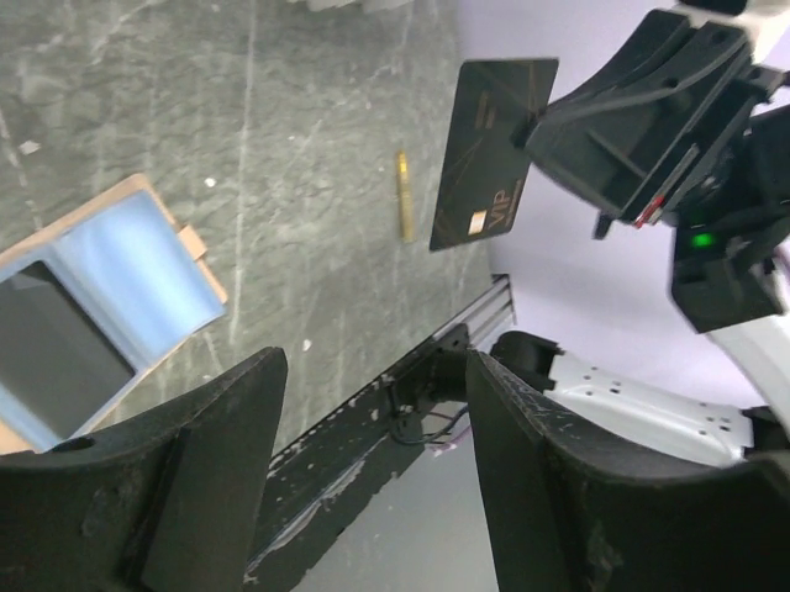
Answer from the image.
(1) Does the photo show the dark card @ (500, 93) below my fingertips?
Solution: No
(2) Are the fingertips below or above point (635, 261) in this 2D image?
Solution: Below
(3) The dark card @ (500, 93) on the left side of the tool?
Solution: No
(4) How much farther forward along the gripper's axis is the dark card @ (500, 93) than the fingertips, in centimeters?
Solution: Approximately 10.6 centimeters
